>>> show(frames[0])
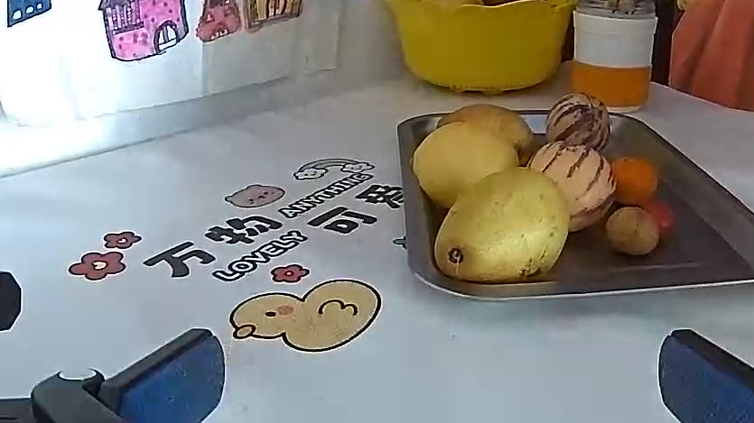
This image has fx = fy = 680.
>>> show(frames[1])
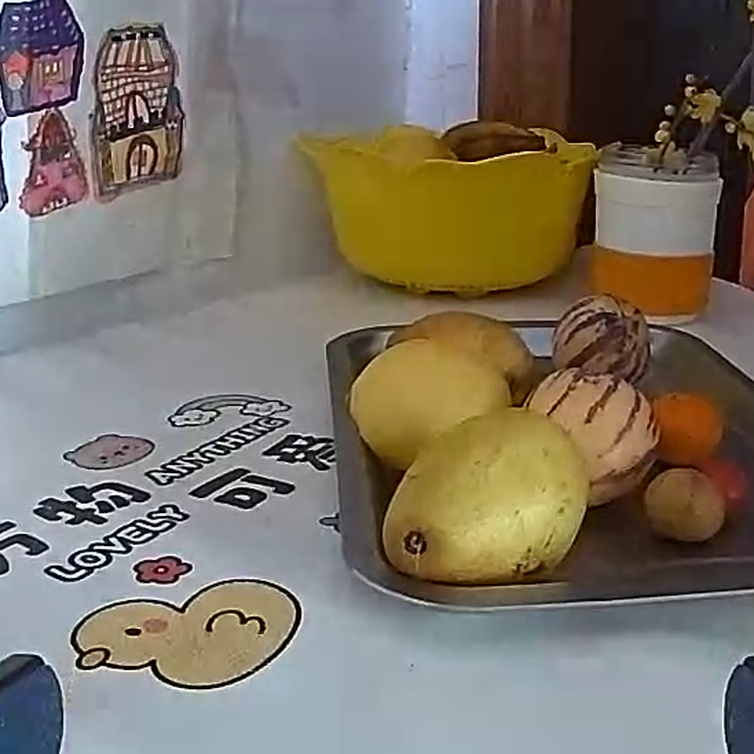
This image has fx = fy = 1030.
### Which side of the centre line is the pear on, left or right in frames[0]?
right

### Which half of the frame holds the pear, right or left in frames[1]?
right

